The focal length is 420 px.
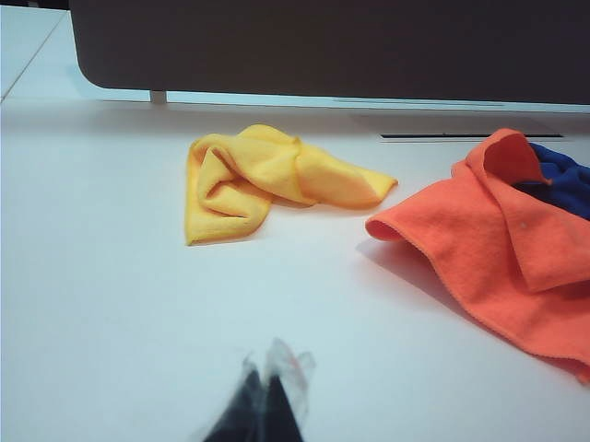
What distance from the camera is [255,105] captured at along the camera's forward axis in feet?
2.255

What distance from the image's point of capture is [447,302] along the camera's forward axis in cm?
33.8

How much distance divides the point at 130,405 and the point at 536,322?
0.934 feet

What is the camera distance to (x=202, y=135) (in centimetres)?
55.6

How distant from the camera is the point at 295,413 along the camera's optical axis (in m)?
0.240

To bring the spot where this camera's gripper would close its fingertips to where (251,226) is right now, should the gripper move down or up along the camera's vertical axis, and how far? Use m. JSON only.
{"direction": "up", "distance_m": 0.034}

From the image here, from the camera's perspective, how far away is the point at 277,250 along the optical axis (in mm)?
366

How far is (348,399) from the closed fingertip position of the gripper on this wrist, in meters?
0.175

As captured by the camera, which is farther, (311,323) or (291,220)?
(291,220)

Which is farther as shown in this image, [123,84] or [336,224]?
[123,84]

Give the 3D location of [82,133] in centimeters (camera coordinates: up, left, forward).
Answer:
(10.9, 26.9, 51.3)

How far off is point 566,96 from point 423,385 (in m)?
0.855

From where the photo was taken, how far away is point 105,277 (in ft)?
1.020

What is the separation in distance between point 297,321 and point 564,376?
0.187 meters

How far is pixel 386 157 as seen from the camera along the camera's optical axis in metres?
0.574

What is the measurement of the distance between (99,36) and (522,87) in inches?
29.53

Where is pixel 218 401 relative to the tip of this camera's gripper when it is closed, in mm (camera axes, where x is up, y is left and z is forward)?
(-65, 39, 145)

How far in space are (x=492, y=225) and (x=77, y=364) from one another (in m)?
0.316

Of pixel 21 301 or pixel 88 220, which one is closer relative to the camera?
pixel 21 301

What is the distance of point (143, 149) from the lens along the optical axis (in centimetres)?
49.8

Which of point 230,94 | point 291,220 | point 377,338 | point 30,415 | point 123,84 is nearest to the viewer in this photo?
point 30,415

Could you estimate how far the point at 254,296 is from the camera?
31.5cm

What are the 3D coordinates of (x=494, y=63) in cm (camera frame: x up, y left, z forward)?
(29.1, -35.2, 77.3)

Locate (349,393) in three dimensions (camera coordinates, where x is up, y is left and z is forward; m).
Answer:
(-0.104, -0.029, 0.255)

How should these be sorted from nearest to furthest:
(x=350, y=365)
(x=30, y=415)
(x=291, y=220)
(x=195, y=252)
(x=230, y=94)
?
1. (x=30, y=415)
2. (x=350, y=365)
3. (x=195, y=252)
4. (x=291, y=220)
5. (x=230, y=94)

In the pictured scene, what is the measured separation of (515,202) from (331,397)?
23.4cm

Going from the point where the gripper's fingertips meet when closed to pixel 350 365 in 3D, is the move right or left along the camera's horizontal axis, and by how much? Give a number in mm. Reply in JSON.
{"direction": "right", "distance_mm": 40}
